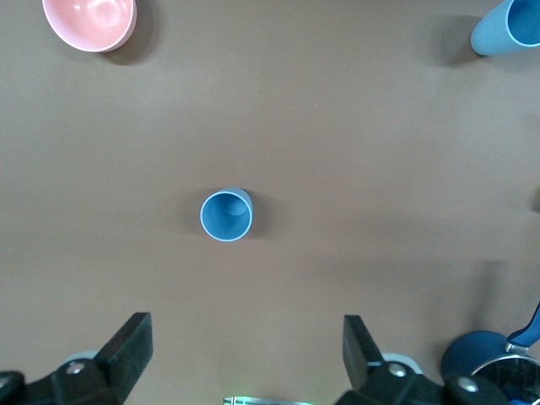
**Please find the distance between the light blue cup at <228, 210> and the gripper's fingertips. Tell me briefly.**
About 44.4 centimeters from the light blue cup at <228, 210>.

